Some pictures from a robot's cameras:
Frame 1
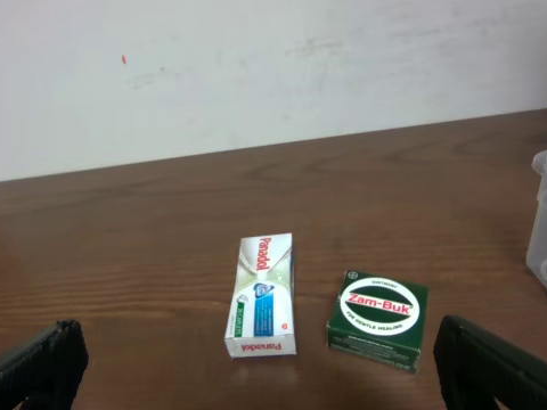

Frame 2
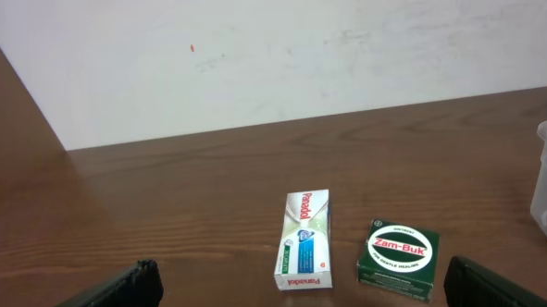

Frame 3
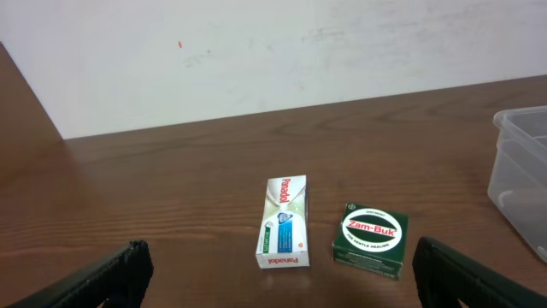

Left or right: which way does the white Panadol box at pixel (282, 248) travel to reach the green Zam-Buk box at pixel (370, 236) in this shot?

right

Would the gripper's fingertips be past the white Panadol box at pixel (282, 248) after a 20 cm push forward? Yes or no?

yes

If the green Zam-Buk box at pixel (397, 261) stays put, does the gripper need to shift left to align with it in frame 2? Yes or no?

no

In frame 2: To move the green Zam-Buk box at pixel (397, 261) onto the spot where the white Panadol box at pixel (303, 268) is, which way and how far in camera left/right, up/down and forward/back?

left: 8 cm, then down: 1 cm, then forward: 1 cm

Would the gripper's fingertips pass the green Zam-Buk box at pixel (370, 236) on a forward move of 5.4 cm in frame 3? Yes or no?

no

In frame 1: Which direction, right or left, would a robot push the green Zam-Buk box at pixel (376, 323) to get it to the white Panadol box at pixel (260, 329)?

left

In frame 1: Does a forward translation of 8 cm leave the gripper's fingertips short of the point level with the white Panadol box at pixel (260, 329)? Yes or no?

yes

